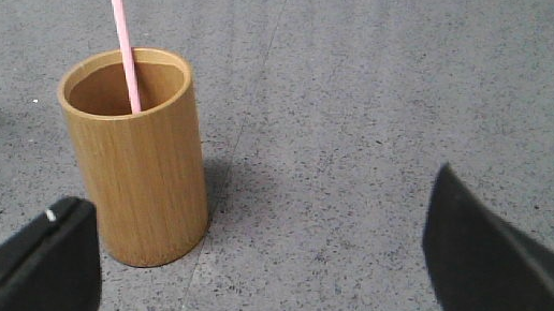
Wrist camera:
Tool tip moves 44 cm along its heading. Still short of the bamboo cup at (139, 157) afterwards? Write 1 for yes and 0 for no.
0
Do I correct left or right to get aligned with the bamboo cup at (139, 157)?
left
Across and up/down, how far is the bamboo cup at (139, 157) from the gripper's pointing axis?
6.9 cm to the left / 7.8 cm down
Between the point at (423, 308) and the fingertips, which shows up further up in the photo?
the fingertips
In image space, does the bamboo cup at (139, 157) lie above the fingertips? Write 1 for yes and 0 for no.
1
